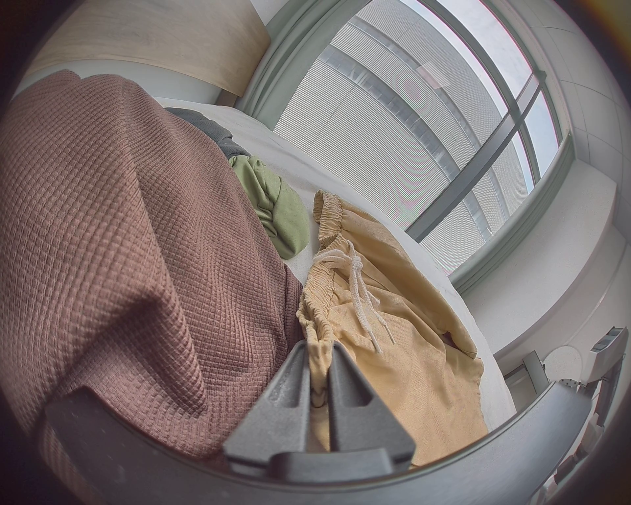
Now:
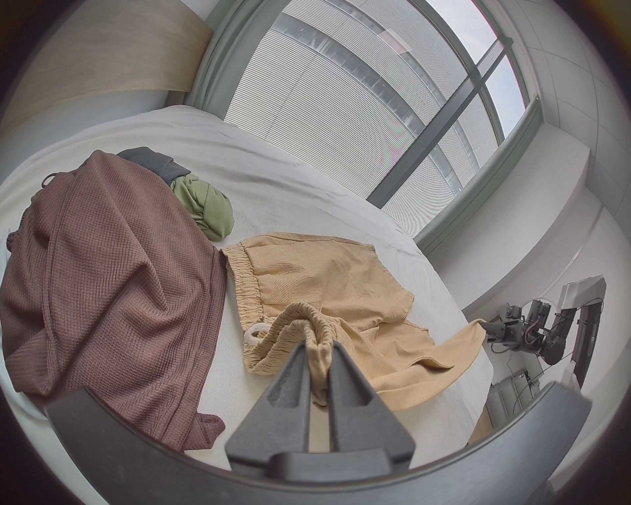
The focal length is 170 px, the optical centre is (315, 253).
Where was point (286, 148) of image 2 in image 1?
[329, 171]
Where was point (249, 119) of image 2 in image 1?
[297, 136]
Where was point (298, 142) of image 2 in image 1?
[343, 167]
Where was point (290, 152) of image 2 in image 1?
[333, 176]
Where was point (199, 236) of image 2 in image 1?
[266, 245]
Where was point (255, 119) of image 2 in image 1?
[304, 136]
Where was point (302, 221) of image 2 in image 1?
hidden
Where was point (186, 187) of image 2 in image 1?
[252, 168]
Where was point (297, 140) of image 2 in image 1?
[342, 165]
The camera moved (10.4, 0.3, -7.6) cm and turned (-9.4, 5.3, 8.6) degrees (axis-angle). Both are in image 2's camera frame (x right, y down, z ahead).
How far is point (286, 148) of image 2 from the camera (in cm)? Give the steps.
Same point in image 1: (329, 171)
Lens distortion: too large to triangulate
Depth ~ 104.3 cm
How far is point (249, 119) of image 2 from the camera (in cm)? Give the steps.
Same point in image 1: (297, 136)
Lens distortion: too large to triangulate
Depth ~ 85.5 cm
